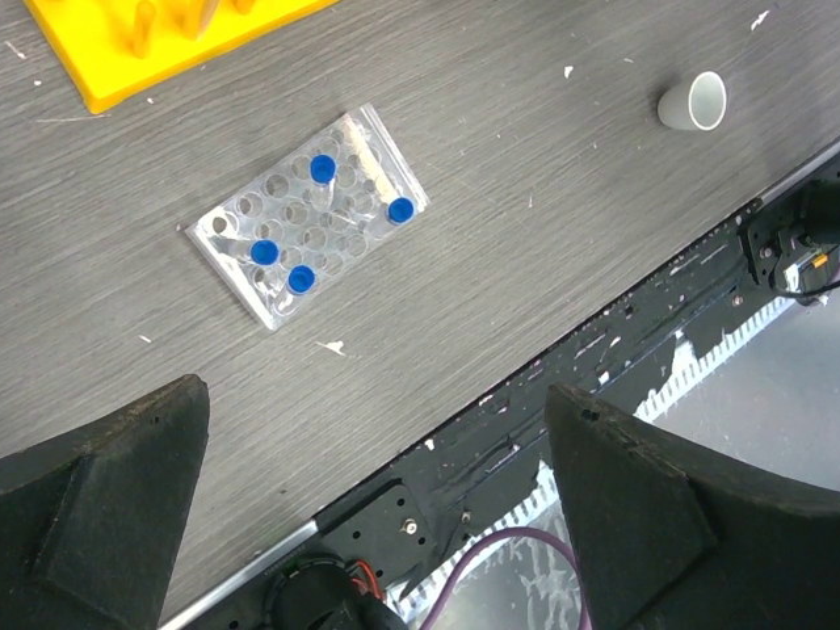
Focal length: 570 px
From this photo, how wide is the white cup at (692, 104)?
Just about 5.2 cm.
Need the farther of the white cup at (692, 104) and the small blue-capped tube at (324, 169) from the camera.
It's the white cup.
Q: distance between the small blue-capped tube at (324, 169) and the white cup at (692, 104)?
The distance is about 33.6 cm.
